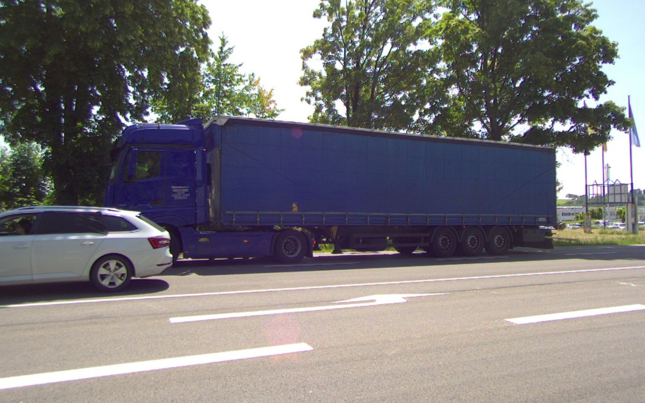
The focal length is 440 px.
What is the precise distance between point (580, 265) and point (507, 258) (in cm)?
220

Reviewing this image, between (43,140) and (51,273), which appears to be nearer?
(51,273)

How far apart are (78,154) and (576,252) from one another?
59.7 feet

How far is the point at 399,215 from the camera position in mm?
14620

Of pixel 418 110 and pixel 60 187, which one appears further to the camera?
pixel 418 110

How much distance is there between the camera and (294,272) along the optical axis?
33.1ft

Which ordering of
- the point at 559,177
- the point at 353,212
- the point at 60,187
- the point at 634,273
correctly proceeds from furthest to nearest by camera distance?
the point at 559,177 > the point at 60,187 > the point at 353,212 > the point at 634,273

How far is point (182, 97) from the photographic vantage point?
18709 mm

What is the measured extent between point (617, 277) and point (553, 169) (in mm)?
9132

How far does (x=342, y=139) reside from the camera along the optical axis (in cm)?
1368

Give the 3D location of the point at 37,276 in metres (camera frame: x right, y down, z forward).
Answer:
(-4.73, 1.20, 7.03)

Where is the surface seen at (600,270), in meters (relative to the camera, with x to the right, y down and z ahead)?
(6.78, 1.62, 11.17)

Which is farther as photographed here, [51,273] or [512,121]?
[512,121]

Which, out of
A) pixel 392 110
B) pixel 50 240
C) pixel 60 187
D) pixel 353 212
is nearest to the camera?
pixel 50 240

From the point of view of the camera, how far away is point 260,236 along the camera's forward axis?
12.4m

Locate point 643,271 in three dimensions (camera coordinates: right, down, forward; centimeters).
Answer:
(768, 162, 1102)

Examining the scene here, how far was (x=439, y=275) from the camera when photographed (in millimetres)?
9921

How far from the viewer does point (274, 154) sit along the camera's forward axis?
12.6 m

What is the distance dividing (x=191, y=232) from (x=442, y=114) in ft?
66.4

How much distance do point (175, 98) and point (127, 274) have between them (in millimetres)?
11828

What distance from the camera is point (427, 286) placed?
8.41 metres

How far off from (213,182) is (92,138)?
6.87 meters

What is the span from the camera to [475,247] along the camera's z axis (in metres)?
16.2
